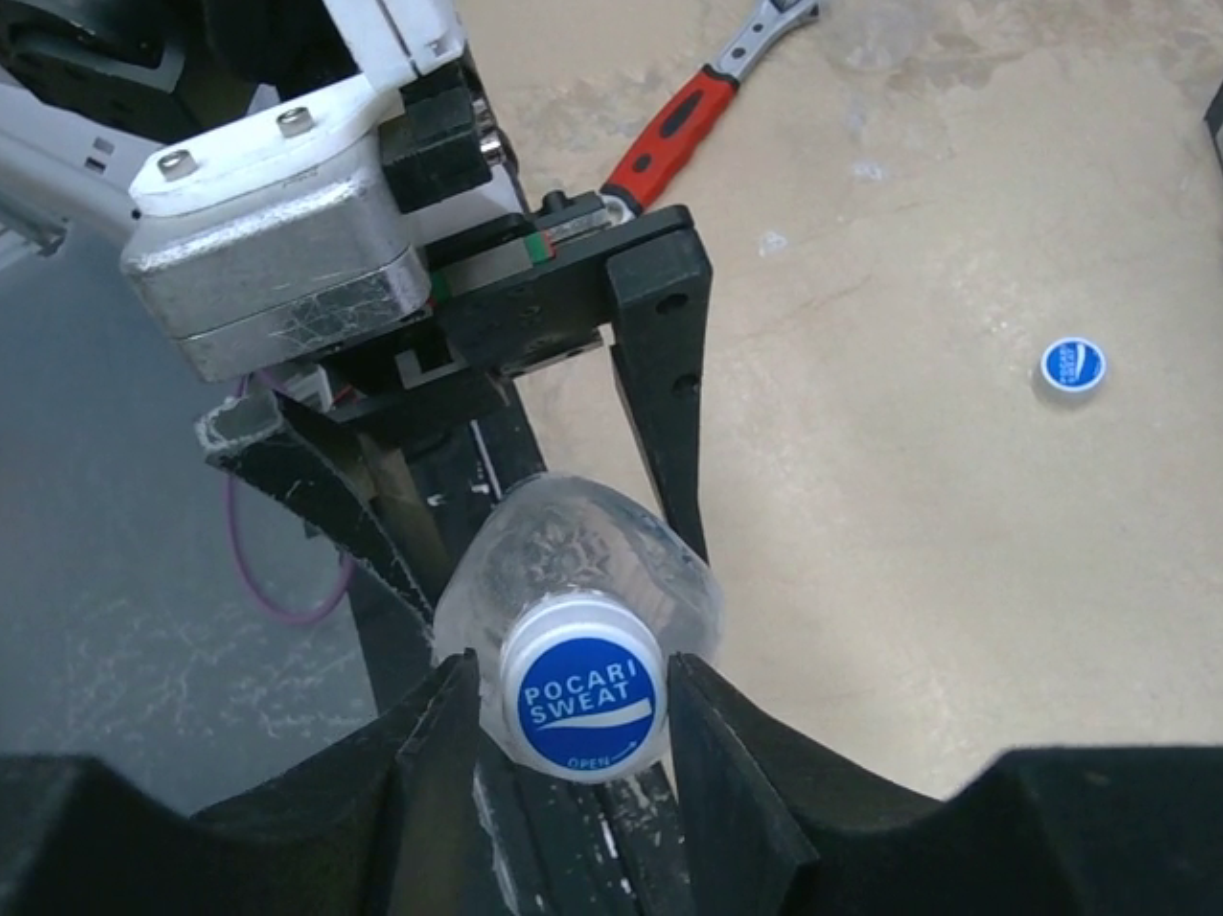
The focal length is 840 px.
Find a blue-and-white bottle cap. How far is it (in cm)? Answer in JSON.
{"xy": [1070, 361], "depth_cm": 41.4}
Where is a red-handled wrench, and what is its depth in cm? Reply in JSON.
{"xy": [681, 125], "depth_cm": 52.8}
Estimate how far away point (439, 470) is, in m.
0.53
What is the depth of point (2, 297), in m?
0.72
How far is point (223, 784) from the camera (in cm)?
51.8
